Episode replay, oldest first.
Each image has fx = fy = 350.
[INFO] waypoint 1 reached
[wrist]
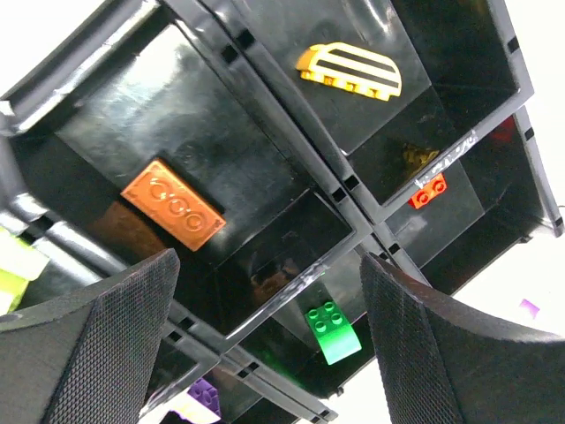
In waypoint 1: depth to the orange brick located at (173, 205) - 23 centimetres
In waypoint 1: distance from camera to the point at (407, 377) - 9 centimetres
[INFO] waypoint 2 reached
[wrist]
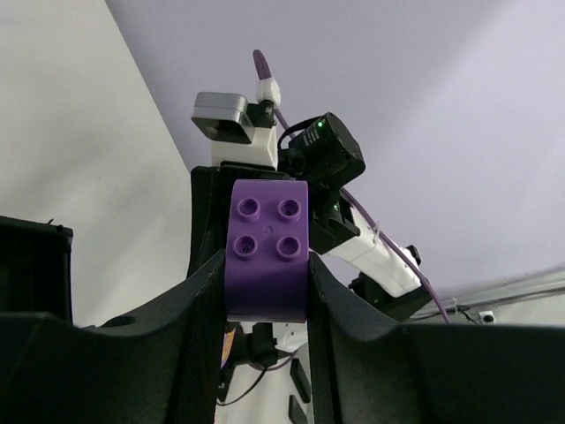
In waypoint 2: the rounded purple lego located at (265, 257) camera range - 13 centimetres
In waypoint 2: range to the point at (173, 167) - 77 centimetres
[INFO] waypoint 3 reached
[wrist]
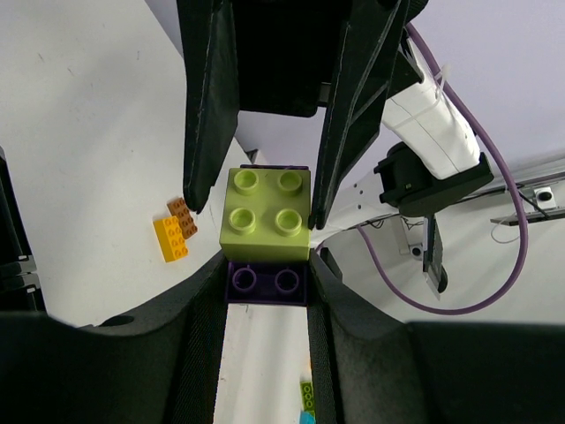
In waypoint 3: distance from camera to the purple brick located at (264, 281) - 13 centimetres
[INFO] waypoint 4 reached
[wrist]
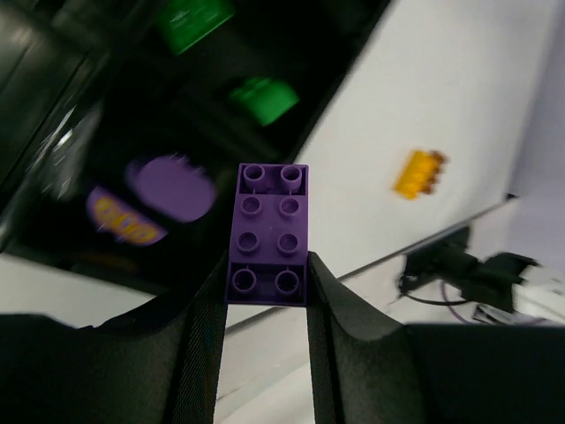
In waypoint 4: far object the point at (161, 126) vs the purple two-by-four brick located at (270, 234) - the point at (161, 126)
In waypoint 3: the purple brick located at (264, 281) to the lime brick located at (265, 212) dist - 3 centimetres
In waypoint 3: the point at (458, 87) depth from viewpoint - 70 centimetres
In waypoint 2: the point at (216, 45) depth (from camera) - 73 centimetres
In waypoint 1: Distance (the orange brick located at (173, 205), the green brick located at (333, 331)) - 17 centimetres
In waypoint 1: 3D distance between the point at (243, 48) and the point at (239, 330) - 15 centimetres
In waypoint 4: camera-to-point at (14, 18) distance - 19 centimetres
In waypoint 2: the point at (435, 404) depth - 3 centimetres
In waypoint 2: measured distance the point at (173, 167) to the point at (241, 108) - 55 centimetres
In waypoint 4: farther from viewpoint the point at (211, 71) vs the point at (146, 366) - the point at (211, 71)
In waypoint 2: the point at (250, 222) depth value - 13 centimetres
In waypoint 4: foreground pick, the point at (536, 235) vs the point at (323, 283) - the point at (323, 283)
